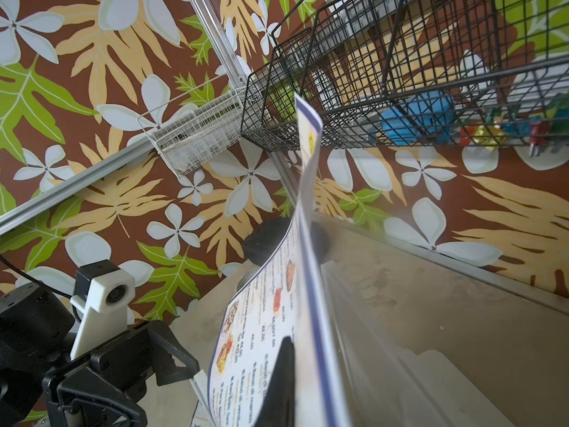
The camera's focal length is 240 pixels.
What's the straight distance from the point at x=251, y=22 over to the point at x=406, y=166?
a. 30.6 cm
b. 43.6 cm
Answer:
b
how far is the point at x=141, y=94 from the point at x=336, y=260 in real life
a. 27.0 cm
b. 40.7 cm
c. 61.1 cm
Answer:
c
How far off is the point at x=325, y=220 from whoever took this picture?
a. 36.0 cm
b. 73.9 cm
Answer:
b
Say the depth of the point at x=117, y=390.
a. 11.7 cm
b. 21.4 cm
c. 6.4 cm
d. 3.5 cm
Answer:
b
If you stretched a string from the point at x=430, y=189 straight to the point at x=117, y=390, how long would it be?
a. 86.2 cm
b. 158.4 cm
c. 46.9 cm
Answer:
c
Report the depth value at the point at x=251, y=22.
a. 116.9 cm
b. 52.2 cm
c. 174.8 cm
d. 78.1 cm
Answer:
b
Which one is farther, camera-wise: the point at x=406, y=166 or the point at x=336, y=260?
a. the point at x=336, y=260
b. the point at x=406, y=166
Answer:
a
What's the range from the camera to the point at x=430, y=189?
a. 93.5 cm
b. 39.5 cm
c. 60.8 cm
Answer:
b
